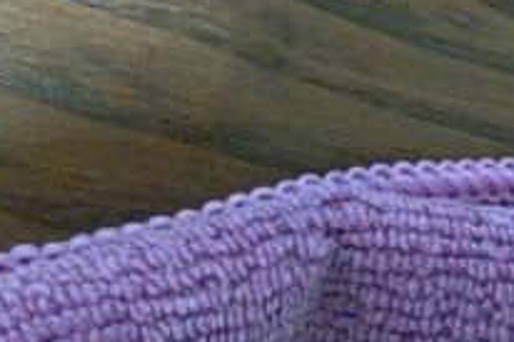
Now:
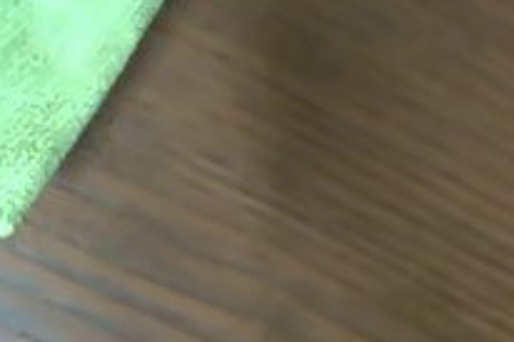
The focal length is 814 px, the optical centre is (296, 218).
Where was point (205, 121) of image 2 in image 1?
out of view
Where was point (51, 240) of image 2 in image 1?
out of view
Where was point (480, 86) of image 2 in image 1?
out of view
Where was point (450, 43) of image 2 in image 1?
out of view
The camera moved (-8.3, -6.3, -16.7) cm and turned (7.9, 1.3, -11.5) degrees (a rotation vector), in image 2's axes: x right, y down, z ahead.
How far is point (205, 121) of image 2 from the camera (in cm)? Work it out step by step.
Match in image 1: out of view, so can't triangulate
Estimated depth ≈ 23.1 cm
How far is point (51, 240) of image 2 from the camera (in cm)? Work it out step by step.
Match in image 1: out of view, so can't triangulate
Estimated depth ≈ 22.3 cm
